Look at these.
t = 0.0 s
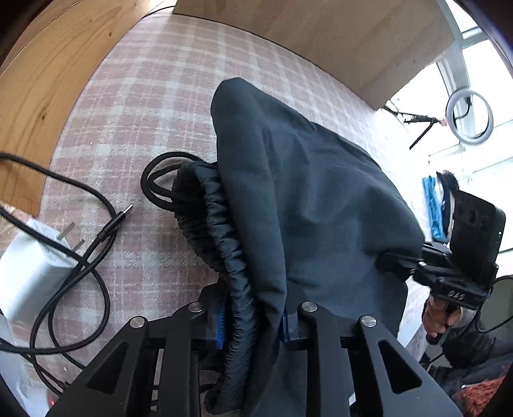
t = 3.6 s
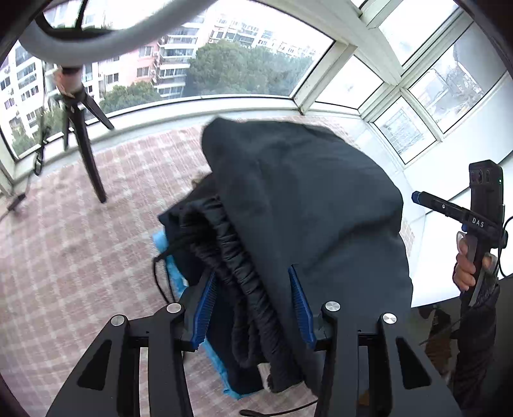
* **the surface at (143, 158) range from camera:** 33.1 cm
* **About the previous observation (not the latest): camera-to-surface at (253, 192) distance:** 8.0 cm
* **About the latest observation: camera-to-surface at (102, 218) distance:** 25.5 cm
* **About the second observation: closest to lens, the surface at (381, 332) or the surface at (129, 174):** the surface at (381, 332)
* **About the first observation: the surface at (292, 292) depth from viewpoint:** 8.6 cm
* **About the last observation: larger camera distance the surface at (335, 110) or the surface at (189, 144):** the surface at (335, 110)
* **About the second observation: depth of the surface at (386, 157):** 89.8 cm
